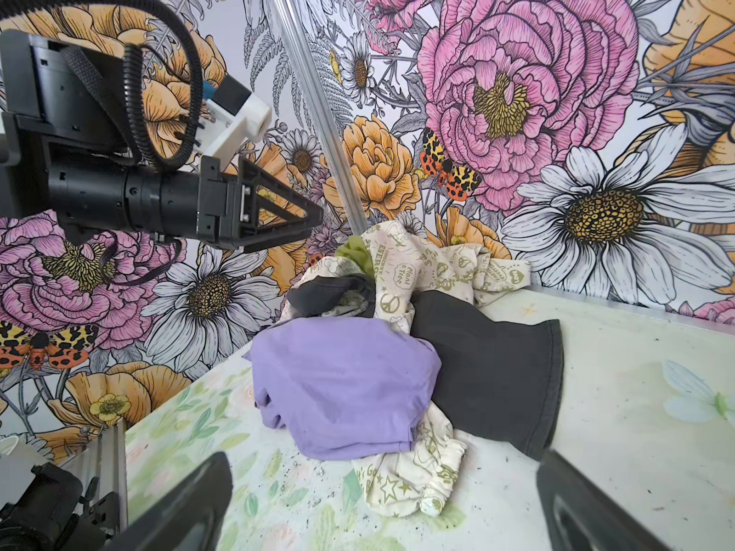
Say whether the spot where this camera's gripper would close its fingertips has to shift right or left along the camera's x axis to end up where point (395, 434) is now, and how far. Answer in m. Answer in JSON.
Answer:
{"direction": "right", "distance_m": 0.031}

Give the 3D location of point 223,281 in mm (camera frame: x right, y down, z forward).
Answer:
(-350, 17, 773)

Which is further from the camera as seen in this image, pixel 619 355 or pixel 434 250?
pixel 434 250

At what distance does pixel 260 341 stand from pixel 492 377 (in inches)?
14.47

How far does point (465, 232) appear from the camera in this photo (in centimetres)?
68.5

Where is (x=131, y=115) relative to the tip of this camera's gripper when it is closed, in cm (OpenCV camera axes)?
(-17.6, -16.5, 15.1)

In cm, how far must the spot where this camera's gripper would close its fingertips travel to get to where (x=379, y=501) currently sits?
31.4

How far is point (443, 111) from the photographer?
1.917ft

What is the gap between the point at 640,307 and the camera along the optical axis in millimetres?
467

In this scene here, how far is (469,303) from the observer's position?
51.5 cm

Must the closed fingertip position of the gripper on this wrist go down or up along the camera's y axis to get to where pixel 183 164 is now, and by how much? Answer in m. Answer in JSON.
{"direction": "up", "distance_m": 0.144}

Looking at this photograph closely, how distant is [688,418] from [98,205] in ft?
1.959

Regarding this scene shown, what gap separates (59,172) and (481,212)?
60.0cm

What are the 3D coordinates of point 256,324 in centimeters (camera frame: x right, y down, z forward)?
(-29.6, 12.7, 83.8)

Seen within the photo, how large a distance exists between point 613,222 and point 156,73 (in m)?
0.854

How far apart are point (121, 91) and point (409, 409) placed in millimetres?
401

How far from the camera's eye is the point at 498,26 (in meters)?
0.454

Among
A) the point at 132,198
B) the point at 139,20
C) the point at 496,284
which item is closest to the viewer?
the point at 132,198

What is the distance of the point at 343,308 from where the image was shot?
21.53 inches

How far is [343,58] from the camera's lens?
0.715 m

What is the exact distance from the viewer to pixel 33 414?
0.607 m

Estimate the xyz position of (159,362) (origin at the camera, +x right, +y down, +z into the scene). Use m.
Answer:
(-0.472, 0.188, 0.719)

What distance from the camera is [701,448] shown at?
28.6cm

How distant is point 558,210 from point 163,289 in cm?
80.4

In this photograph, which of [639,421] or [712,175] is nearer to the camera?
[639,421]

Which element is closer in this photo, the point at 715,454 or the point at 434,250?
the point at 715,454

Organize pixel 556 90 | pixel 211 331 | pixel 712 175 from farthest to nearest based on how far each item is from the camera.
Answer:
1. pixel 211 331
2. pixel 556 90
3. pixel 712 175
